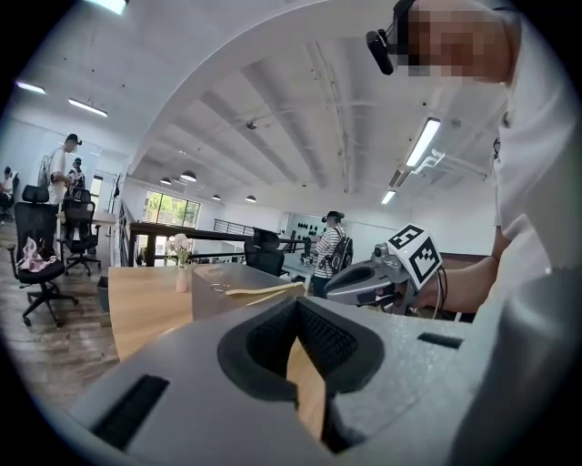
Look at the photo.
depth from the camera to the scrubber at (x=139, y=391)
I don't see any scrubber in this image.
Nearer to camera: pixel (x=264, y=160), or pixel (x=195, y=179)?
Pixel (x=195, y=179) is closest.
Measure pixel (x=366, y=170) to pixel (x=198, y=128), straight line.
The distance is about 17.4 ft.
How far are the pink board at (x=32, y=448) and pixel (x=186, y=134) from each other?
There isn't a pink board in this view.
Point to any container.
(x=214, y=294)
